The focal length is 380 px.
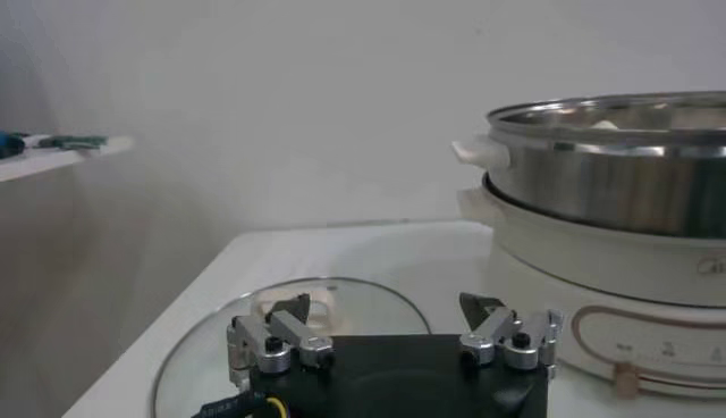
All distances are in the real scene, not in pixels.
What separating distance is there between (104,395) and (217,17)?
0.569 m

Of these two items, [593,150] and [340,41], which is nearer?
[593,150]

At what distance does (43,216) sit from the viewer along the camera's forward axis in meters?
0.776

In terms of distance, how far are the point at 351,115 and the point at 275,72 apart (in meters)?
0.150

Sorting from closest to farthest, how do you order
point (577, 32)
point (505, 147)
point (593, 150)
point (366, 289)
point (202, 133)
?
1. point (593, 150)
2. point (505, 147)
3. point (366, 289)
4. point (577, 32)
5. point (202, 133)

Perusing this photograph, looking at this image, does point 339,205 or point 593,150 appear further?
point 339,205

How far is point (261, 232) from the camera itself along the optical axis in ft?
2.398

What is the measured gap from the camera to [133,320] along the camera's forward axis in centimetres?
85.2

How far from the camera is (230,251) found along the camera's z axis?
66.4cm

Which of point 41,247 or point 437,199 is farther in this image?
point 41,247

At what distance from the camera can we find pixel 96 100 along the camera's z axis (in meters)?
0.686

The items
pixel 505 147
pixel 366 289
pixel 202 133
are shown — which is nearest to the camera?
pixel 505 147

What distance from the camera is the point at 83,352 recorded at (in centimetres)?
89.7

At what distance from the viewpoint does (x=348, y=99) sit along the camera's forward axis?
2.132 ft

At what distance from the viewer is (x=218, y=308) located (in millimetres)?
491

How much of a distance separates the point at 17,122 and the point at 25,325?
488mm

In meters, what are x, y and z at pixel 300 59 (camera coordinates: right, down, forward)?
(-0.107, -0.264, 0.634)

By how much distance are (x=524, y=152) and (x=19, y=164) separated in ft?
1.816

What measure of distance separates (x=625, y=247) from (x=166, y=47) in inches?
28.50

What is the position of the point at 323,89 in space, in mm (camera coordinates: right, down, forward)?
(-68, -218, 648)

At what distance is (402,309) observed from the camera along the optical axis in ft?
1.467

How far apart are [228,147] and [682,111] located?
67.3cm

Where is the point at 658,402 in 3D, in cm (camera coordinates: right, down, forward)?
(23.7, 15.0, 29.8)
